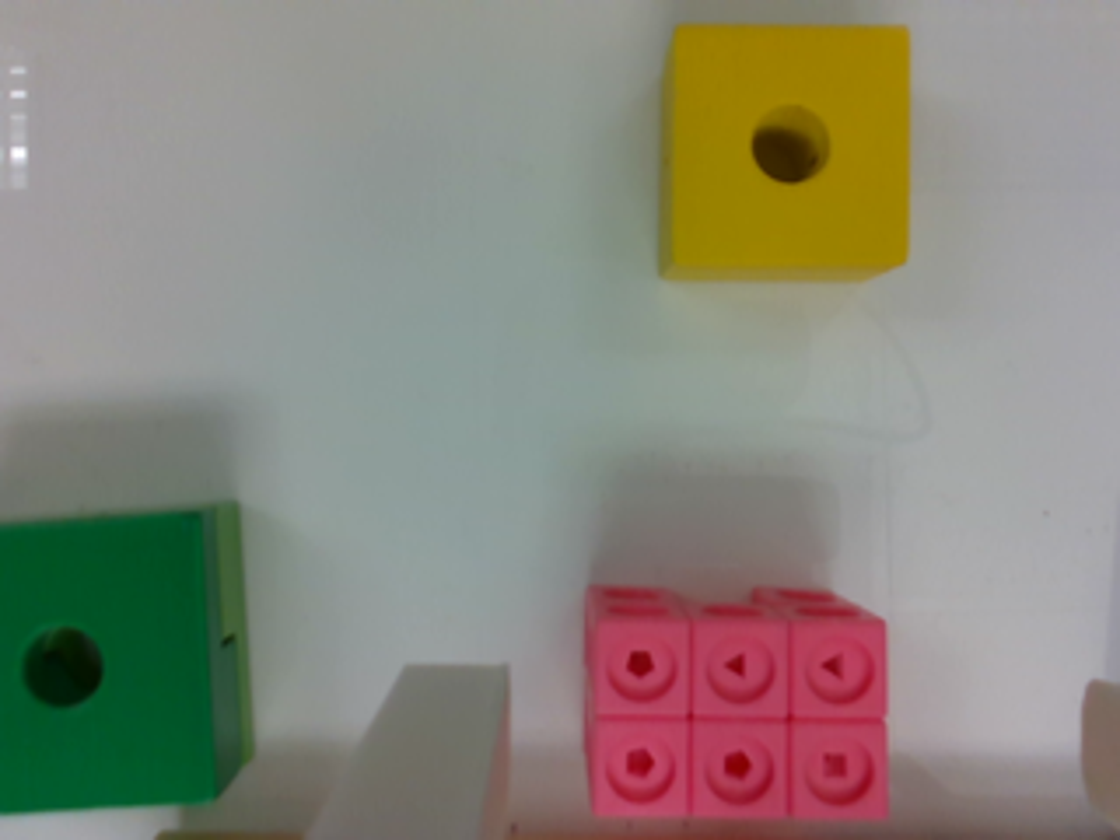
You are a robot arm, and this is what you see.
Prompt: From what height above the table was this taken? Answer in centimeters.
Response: 25.1 centimeters

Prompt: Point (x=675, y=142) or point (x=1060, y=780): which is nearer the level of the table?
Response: point (x=1060, y=780)

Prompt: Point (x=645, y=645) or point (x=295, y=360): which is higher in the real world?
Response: point (x=645, y=645)

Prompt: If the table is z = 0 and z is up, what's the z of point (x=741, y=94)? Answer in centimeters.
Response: 2.7 centimeters

